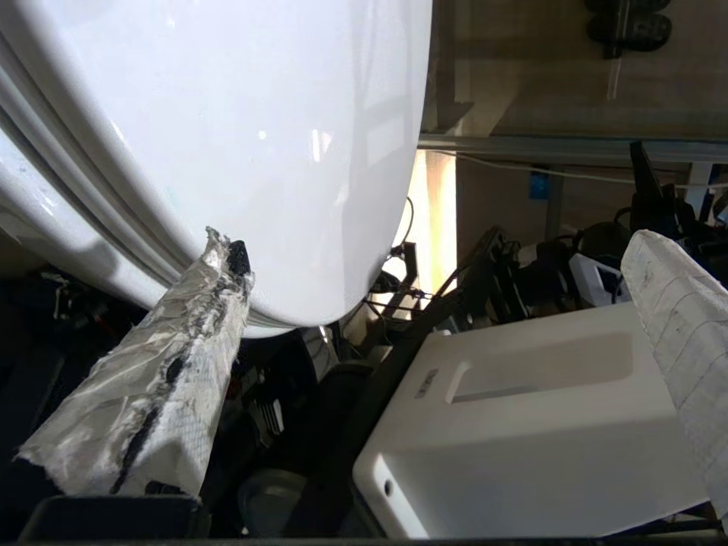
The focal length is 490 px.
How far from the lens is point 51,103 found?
141 millimetres

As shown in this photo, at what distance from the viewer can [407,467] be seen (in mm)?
368

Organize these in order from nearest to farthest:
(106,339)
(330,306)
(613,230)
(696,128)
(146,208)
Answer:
1. (146,208)
2. (330,306)
3. (106,339)
4. (613,230)
5. (696,128)

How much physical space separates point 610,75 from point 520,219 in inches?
19.51

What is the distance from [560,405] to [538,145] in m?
0.94

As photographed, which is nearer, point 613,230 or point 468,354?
point 468,354

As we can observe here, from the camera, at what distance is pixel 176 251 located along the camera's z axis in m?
0.18

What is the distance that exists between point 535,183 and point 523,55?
0.43 metres

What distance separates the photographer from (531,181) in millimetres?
1203

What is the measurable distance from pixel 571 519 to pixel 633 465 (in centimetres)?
6.6

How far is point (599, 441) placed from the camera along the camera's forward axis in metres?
0.30

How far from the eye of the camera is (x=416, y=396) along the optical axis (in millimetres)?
422

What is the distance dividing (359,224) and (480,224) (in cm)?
103.1

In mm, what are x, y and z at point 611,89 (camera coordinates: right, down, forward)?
(691, -513, 1332)

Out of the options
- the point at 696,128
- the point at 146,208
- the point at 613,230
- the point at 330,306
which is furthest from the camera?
the point at 696,128

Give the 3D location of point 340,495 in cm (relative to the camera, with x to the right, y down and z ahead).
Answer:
(-1.8, 16.8, 36.9)

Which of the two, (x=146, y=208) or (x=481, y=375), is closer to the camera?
(x=146, y=208)

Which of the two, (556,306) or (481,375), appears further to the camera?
(556,306)

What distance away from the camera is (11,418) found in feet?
1.31

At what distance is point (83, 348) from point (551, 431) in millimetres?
369

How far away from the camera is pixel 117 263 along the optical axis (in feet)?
0.58

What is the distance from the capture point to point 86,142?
148 millimetres

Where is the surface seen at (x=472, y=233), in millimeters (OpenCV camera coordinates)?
(297, -107, 1326)
